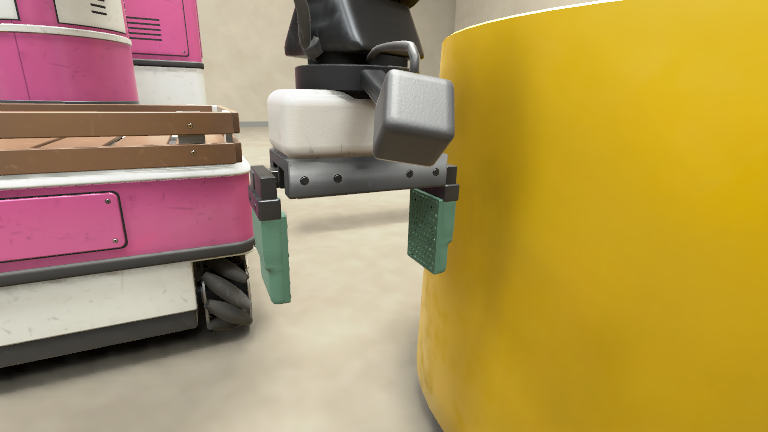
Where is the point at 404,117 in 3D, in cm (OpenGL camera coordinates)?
(0.6, 3.1, -12.2)

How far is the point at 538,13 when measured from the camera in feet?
0.794

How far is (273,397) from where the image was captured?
44.4 centimetres

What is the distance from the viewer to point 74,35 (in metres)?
0.662

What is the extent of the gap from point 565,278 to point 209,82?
5.290 meters

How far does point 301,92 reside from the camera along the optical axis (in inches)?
7.43

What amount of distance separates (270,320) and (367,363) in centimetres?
18.0

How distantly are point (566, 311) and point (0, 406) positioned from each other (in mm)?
580

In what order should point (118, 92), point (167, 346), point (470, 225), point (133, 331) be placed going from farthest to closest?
point (118, 92)
point (167, 346)
point (133, 331)
point (470, 225)

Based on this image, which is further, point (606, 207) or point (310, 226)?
point (310, 226)

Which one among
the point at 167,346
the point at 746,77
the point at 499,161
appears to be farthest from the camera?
the point at 167,346

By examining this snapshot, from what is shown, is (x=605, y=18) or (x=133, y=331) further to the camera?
(x=133, y=331)

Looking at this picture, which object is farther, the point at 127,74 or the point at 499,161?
the point at 127,74

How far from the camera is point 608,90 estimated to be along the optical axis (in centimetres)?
22.0

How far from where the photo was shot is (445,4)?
5784 millimetres

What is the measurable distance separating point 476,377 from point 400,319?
28.4 cm

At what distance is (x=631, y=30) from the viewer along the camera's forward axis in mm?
209

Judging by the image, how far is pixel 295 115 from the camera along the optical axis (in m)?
0.188

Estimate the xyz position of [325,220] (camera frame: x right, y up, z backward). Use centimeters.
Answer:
(-16.2, -1.2, -108.2)

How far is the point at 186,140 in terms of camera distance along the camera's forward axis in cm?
44.5

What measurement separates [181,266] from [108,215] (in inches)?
3.79

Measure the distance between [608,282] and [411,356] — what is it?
331 millimetres

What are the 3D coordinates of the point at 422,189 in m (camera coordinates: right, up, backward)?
(0.026, 0.018, -0.269)
